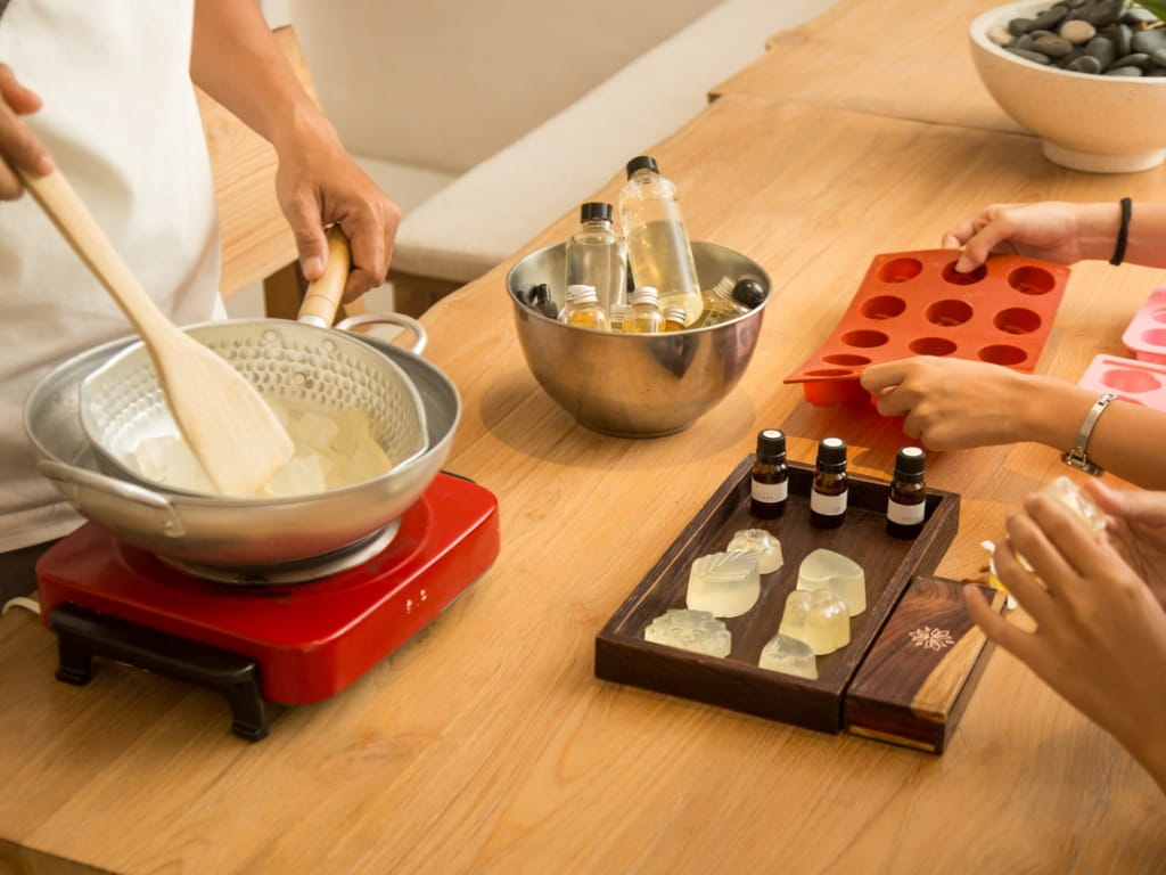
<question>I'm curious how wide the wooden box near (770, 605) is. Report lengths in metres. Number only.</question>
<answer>0.19</answer>
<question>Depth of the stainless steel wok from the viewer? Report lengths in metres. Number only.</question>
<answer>1.40</answer>
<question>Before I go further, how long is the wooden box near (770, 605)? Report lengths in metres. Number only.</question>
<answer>0.28</answer>
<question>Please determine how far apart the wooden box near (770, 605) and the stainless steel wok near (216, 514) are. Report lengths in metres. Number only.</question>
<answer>0.42</answer>
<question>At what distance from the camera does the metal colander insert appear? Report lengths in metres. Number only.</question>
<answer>1.59</answer>
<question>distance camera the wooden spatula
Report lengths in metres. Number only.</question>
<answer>1.45</answer>
